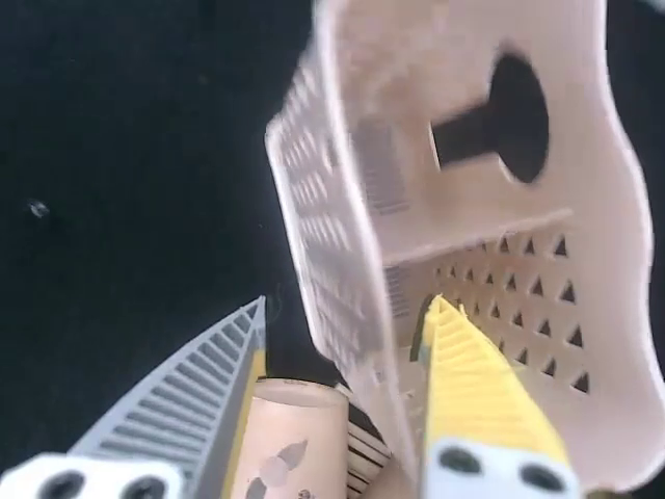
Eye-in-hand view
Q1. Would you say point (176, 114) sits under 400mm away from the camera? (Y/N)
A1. Y.

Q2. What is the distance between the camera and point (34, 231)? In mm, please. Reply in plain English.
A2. The camera sees point (34, 231) at a depth of 243mm.

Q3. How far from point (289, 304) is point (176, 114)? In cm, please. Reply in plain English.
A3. The real-world distance between point (176, 114) and point (289, 304) is approximately 12cm.

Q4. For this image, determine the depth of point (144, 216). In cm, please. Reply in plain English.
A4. Relative to the camera, point (144, 216) sits at a depth of 25cm.

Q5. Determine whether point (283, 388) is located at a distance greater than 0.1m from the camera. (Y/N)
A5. Y.

